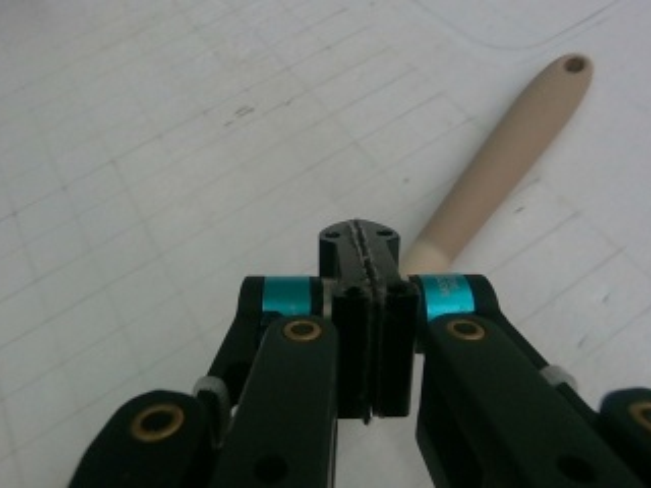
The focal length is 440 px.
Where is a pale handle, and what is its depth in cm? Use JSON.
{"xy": [531, 123], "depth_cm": 17.9}
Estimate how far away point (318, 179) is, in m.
0.184
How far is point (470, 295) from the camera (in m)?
0.076
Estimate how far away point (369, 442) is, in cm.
13.7
